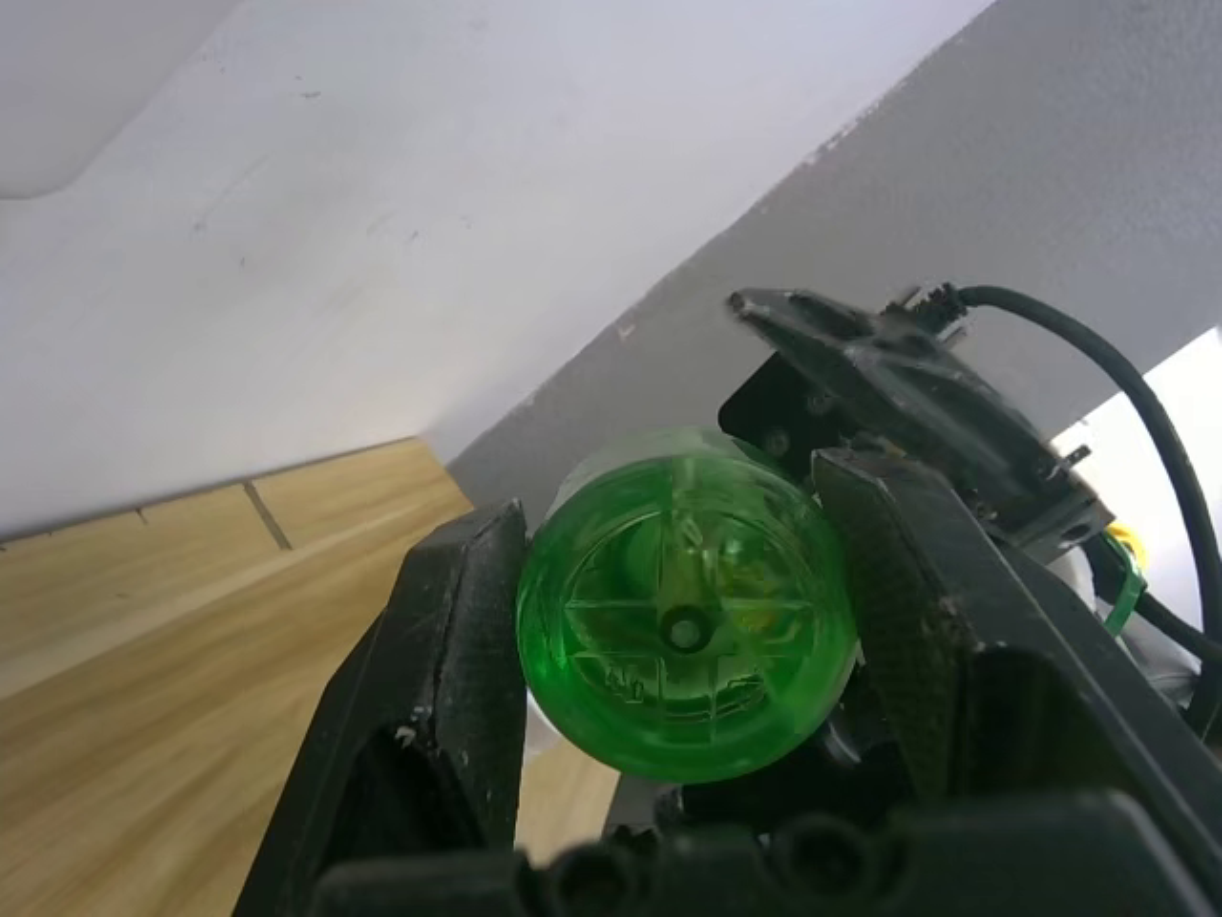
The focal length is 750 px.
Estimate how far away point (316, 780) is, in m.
0.062
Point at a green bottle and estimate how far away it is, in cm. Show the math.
Location: (690, 639)
Opposite edges: (517, 639), (843, 576)
Size in the image = √((843 − 517)² + (639 − 576)²) = 332 px
Actual size ≈ 4.2 cm
Distance = focal length × actual size ÷ size in the image = 750 × 4.2 ÷ 332 = 9.5 cm
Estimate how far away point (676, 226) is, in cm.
60.6
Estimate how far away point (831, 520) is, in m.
0.097
